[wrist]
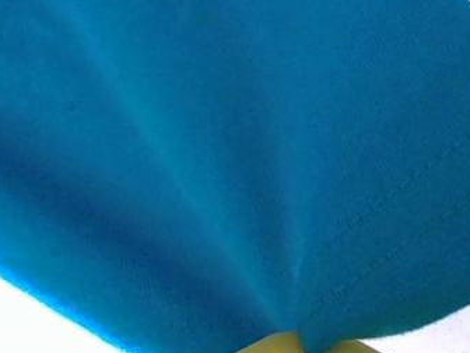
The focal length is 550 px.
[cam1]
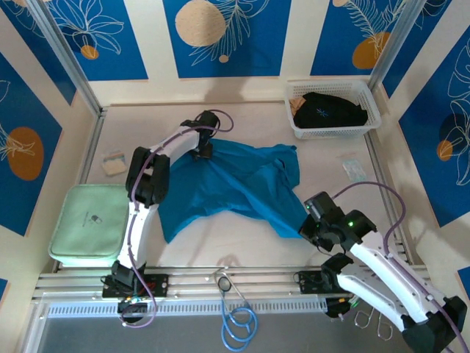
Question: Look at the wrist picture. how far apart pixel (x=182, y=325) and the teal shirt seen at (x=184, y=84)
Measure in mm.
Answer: 74 mm.

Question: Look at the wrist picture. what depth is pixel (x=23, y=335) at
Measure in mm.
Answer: 243 mm.

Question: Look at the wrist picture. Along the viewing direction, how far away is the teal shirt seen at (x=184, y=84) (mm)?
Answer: 160 mm.

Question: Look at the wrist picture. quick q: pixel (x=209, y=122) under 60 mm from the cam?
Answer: No.

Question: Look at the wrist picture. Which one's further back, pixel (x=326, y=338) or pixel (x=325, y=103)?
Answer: Pixel (x=325, y=103).

